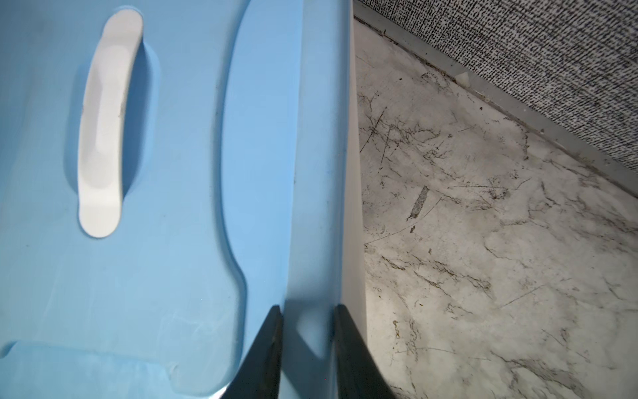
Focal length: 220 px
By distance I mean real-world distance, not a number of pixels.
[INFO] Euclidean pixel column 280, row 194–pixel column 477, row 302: 28.2cm.
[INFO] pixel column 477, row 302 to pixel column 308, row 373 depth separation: 18.1cm.
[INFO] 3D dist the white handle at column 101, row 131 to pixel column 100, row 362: 10.9cm.
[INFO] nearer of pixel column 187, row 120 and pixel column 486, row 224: Pixel column 187, row 120.
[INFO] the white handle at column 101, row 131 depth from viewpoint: 12.0cm.
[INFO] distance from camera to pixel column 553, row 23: 22.4cm.
